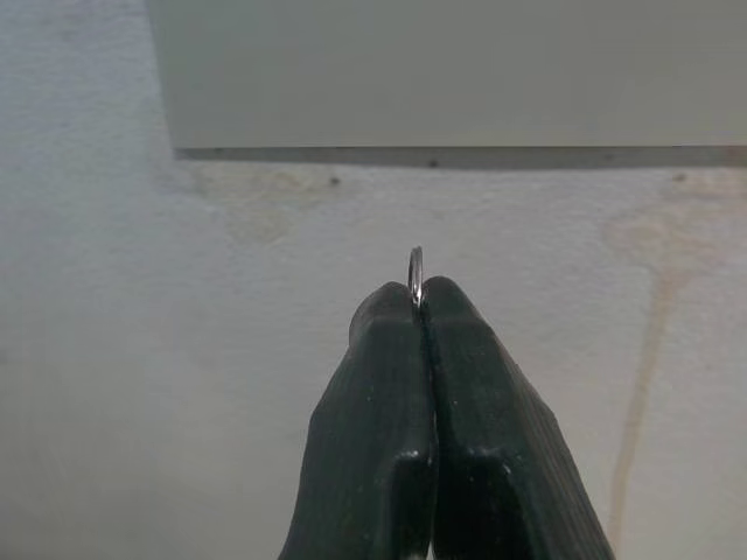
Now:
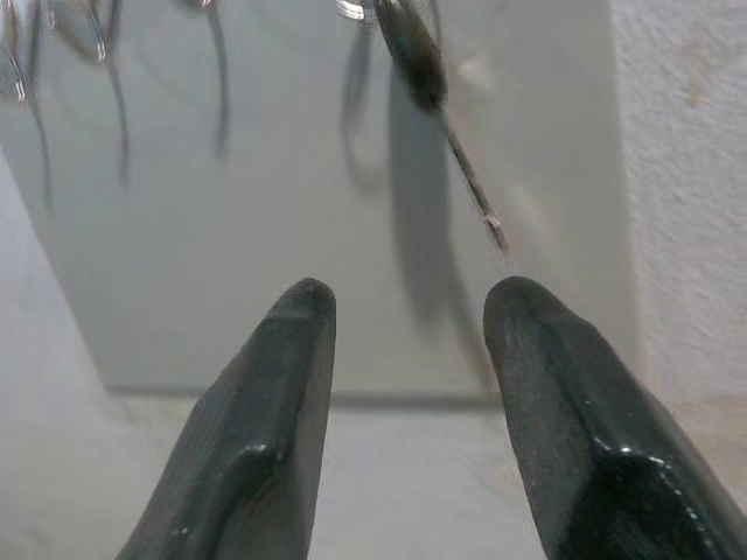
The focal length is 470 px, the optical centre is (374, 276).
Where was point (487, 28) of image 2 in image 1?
out of view
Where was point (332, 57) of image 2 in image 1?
out of view
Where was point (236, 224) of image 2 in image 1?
out of view
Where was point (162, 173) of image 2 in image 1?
out of view
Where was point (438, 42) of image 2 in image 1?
out of view
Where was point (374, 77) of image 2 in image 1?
out of view
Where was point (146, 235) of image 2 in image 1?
out of view
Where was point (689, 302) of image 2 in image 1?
out of view
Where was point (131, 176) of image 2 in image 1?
out of view
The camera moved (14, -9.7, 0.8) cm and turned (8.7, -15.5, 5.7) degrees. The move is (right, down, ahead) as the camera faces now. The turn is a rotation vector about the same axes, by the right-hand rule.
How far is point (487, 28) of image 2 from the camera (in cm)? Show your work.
Match in image 1: out of view, so can't triangulate
Depth ≈ 13.0 cm
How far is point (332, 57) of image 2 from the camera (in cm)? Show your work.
Match in image 1: out of view, so can't triangulate
Depth ≈ 15.1 cm
